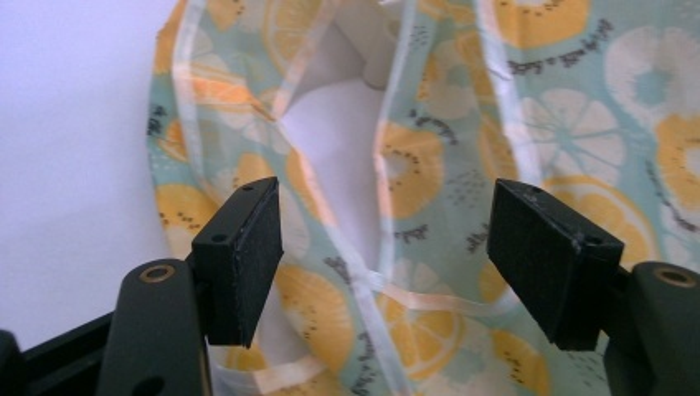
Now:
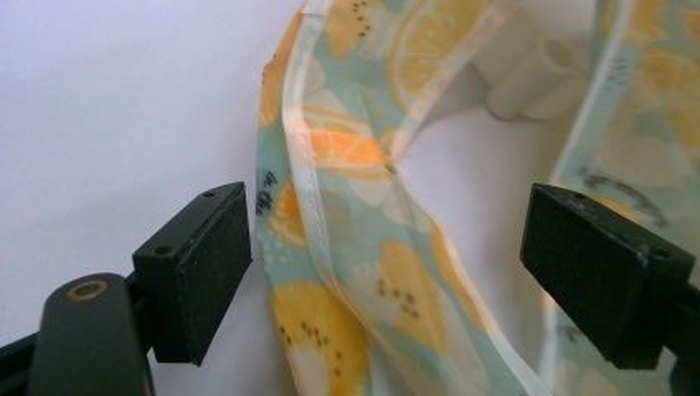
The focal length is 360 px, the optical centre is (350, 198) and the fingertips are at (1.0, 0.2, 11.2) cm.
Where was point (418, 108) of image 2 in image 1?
[293, 72]
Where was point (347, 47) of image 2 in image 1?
[228, 22]
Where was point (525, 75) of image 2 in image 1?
[379, 47]
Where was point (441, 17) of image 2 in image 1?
out of view
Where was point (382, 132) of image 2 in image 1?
[264, 90]
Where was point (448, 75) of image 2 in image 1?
[311, 45]
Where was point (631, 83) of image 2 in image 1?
[432, 44]
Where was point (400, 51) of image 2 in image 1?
[270, 26]
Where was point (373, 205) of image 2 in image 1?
[236, 129]
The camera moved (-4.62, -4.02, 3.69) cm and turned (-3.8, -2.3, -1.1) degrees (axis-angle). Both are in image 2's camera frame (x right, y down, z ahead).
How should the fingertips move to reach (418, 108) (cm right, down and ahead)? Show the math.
Match in image 1: (293, 72)
Lens distortion: small
With the camera's turn undone = (293, 72) rotated by (3.8, 2.3, 1.1) degrees = (309, 44)
Shift in x = 309 - 418 = -109 px
Pixels from centre = 309 - 350 = -41 px
Depth = (focal length × move right - pixels from centre × move ahead) / shift = (360 × (-4.62) - (-41) × 3.69) / (-109) = (-1663.2 - (-151.29)) / (-109) = -1511.91 / (-109) = 13.9 cm
Right of the camera = (x - centre x) × depth / focal length = (418 - 350) × 13.9 / 360 = 2.6 cm
Down from the camera = (y - centre y) × depth / focal length = (108 - 198) × 13.9 / 360 = -3.5 cm
From the fingertips = (right, down, depth) - fingertips = (2.6, -3.5, 13.9) - (1.0, 0.2, 11.2) = (1.6, -3.7, 2.7) cm
Is that point where the fingertips would close? no
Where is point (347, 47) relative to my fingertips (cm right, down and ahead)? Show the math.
Match in image 1: (228, 22)
Lens distortion: small
With the camera's turn undone = (228, 22) rotated by (3.8, 2.3, 1.1) degrees = (244, -8)
Shift in x = 244 - 347 = -103 px
Pixels from centre = 244 - 350 = -106 px
Depth = (focal length × move right - pixels from centre × move ahead) / shift = (360 × (-4.62) - (-106) × 3.69) / (-103) = (-1663.2 - (-391.14)) / (-103) = -1272.06 / (-103) = 12.4 cm
Right of the camera = (x - centre x) × depth / focal length = (347 - 350) × 12.4 / 360 = -0.1 cm
Down from the camera = (y - centre y) × depth / focal length = (47 - 198) × 12.4 / 360 = -5.2 cm
From the fingertips = (right, down, depth) - fingertips = (-0.1, -5.2, 12.4) - (1.0, 0.2, 11.2) = (-1.1, -5.4, 1.2) cm
Is that point where the fingertips would close? no
